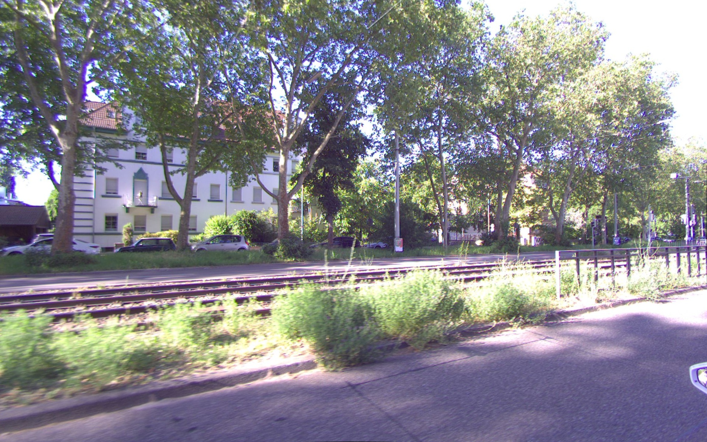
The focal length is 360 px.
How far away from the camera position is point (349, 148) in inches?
1084

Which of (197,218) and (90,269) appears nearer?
(90,269)

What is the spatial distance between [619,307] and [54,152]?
21.5m

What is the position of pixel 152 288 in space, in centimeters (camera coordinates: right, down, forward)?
(-541, 166, 963)

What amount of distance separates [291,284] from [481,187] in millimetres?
30284

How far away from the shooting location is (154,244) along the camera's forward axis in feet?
76.0

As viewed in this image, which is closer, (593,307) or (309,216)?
(593,307)

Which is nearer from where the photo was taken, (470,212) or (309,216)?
(309,216)

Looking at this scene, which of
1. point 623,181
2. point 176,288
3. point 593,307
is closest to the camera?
point 593,307

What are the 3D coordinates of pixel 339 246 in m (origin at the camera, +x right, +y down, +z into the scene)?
(-1.18, 1.49, 25.14)

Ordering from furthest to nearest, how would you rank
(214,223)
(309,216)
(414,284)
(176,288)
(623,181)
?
(623,181)
(309,216)
(214,223)
(176,288)
(414,284)

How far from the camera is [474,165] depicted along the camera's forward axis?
31.3 metres

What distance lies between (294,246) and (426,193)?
1482 inches

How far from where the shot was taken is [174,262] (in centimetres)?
1706

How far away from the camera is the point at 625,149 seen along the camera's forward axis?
127ft

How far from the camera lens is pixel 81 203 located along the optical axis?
32.3 metres

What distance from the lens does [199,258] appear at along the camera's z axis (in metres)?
18.0

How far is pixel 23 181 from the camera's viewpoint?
81.3ft

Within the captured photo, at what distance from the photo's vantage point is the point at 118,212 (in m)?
33.8

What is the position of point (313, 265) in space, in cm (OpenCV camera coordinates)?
(-182, 171, 1548)

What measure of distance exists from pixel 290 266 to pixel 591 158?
40.9 metres

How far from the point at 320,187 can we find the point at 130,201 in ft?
60.8

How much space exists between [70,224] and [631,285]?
788 inches
